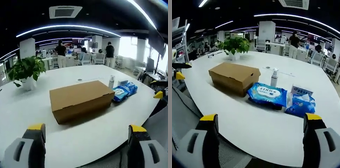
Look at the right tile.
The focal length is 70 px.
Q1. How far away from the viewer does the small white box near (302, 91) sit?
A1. About 31.2 cm

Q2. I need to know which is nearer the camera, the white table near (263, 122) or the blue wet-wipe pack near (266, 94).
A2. The white table

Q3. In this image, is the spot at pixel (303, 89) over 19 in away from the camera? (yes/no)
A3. No

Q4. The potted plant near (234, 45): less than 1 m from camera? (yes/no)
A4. Yes

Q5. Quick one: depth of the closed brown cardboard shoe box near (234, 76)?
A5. About 33.5 cm

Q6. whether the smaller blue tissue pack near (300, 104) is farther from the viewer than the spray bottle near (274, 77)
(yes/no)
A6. No

